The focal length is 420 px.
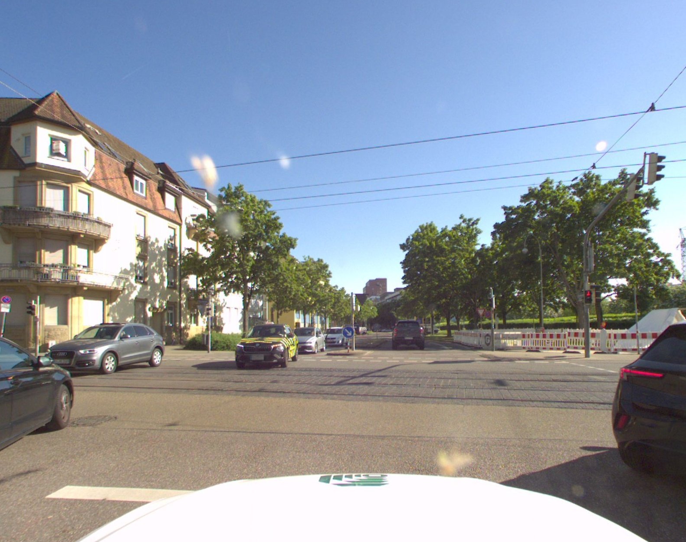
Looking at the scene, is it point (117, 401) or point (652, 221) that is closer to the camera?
point (117, 401)

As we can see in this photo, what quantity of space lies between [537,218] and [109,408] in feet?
96.5

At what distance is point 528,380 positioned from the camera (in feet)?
33.2

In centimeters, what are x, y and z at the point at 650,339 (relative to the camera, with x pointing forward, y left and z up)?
(374, -278, -62)

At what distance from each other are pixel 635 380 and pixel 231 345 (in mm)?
27569

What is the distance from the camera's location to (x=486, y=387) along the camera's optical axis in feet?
29.7

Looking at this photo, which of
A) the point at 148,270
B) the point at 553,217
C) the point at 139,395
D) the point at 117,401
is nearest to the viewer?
the point at 117,401

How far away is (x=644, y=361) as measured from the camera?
3.51m

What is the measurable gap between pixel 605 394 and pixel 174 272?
39.0 metres

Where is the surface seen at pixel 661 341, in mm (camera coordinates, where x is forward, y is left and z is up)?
(3638, -2799, -619)

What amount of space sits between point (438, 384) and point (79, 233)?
25.9 metres

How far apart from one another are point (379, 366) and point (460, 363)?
3.16 metres

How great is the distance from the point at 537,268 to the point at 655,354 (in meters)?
33.5

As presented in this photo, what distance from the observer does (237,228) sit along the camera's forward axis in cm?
3212

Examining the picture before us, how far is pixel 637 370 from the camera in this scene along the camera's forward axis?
347 cm

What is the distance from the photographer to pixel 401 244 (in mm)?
52484

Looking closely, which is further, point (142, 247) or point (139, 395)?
point (142, 247)

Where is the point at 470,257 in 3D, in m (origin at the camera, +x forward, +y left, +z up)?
(38.06, -11.43, 1.06)

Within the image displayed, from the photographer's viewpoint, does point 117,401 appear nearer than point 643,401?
No

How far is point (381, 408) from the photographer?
22.3 feet

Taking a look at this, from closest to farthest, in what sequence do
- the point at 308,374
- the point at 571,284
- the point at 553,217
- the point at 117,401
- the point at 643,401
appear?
the point at 643,401 → the point at 117,401 → the point at 308,374 → the point at 553,217 → the point at 571,284

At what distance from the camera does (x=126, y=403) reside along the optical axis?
776 cm

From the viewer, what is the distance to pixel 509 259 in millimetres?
35164
